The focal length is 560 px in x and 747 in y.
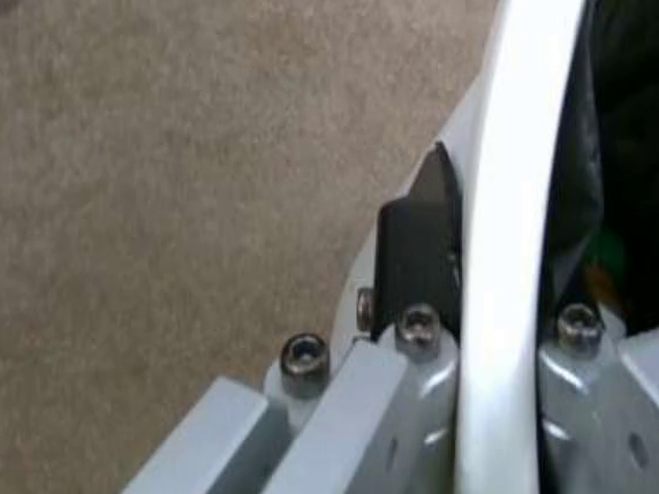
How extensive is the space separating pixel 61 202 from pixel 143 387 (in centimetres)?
11.3

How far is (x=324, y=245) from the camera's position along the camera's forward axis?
0.419 metres

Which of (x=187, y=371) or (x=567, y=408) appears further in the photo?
(x=187, y=371)

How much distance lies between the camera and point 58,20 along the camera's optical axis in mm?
447

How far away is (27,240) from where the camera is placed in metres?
0.397

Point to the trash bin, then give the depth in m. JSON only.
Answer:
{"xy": [520, 157], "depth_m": 0.080}

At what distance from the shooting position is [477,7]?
1.668 ft

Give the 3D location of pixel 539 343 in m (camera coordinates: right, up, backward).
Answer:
(0.033, -0.011, -0.085)

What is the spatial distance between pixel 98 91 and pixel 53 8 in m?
0.066

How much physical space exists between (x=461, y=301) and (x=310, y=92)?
38.0cm

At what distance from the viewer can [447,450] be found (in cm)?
8.8

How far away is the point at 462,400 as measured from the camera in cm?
8.2

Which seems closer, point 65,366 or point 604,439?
point 604,439

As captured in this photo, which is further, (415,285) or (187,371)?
(187,371)

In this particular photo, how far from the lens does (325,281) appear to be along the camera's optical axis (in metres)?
0.413

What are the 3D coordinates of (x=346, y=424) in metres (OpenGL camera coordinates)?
(0.002, -0.016, -0.071)

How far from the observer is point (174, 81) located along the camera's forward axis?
0.443m
